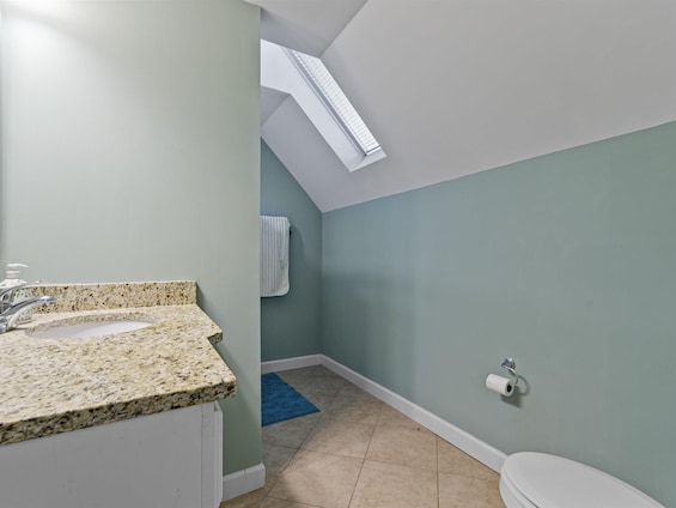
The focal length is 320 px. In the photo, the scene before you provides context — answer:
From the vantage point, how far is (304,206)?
338cm

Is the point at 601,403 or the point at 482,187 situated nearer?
the point at 601,403

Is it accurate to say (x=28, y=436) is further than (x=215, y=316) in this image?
No

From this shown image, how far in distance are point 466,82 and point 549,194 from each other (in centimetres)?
65

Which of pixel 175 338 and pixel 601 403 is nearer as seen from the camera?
pixel 175 338

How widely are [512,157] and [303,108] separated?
1.60 metres

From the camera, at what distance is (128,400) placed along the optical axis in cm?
48

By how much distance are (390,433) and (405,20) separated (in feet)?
7.43

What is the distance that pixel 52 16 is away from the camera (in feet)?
4.07

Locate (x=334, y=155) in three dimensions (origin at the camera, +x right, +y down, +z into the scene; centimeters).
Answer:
(-3, -81, 261)

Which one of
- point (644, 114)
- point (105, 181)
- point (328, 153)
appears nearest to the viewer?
point (644, 114)

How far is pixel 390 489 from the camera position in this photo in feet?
4.99

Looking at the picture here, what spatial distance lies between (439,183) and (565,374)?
3.97 ft

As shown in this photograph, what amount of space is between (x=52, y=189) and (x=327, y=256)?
91.8 inches

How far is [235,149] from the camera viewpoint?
5.06 ft

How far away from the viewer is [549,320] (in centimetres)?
143

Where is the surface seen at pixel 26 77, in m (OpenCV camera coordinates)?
(-1.15, -0.66, 1.20)

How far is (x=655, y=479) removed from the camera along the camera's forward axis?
1.10 m

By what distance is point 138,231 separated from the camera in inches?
53.8

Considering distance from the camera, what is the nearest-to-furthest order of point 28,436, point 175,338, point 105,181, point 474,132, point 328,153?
point 28,436
point 175,338
point 105,181
point 474,132
point 328,153

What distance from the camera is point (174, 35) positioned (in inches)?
56.2

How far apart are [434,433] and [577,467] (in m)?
0.97

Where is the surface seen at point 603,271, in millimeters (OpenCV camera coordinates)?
(1068, 69, 1247)
